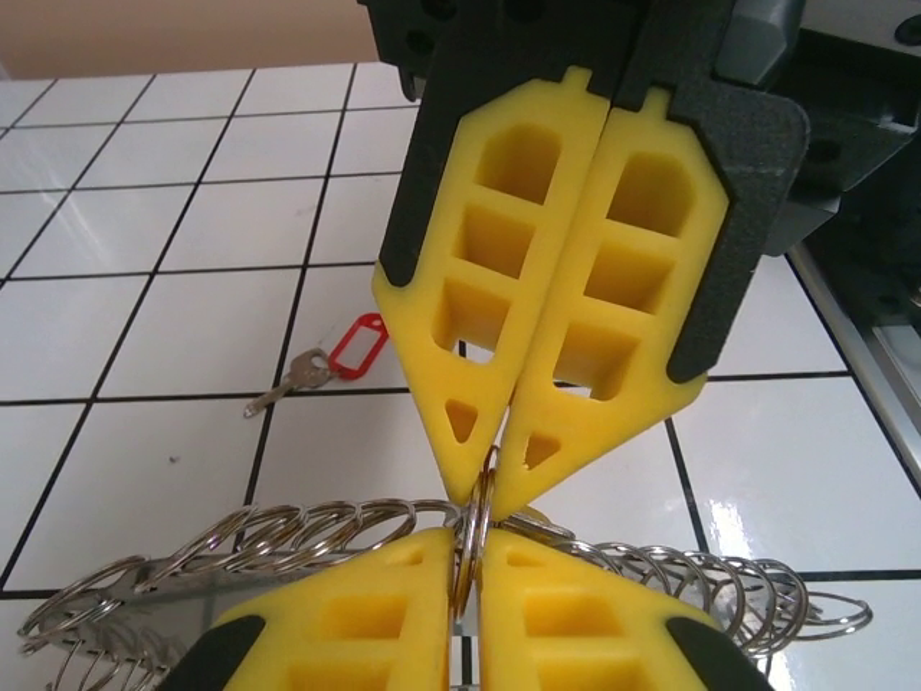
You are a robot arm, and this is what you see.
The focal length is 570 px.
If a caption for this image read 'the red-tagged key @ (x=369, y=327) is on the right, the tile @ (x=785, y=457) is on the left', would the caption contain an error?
Yes

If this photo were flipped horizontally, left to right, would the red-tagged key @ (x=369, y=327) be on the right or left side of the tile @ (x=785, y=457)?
Right

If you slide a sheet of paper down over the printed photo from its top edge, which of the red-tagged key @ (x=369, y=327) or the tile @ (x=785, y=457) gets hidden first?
The red-tagged key

